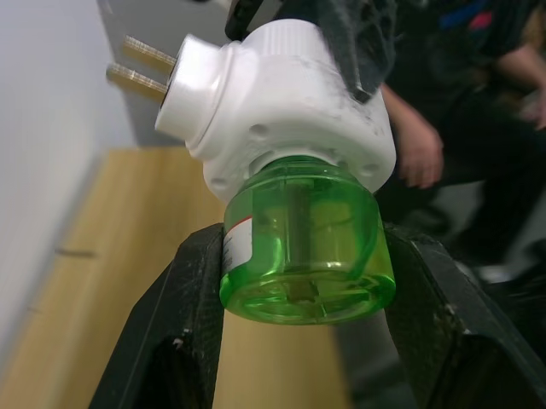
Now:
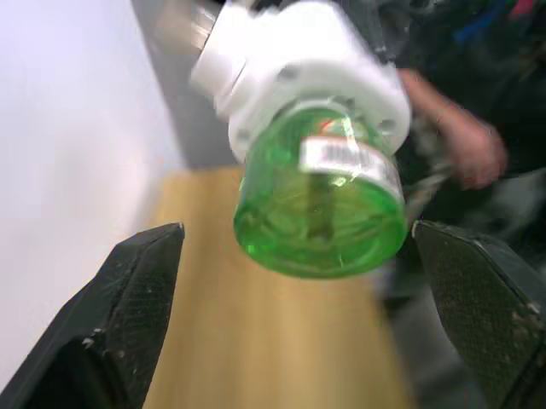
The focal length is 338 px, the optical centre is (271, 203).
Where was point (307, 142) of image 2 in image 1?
moved
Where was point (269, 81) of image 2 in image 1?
moved
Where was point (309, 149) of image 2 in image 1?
moved
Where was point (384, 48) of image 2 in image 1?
moved
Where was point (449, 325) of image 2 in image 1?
on the gripper
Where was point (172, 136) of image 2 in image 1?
[123, 111]
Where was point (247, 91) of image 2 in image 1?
moved
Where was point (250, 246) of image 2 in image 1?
moved
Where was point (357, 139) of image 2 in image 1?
moved
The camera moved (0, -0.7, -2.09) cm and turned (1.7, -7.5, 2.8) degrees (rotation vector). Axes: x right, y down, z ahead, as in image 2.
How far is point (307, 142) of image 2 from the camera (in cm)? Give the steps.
In image 1: it moved, so can't triangulate
Estimated depth ≈ 9.1 cm
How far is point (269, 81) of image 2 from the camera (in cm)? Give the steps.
In image 1: it moved, so can't triangulate
Estimated depth ≈ 10.1 cm
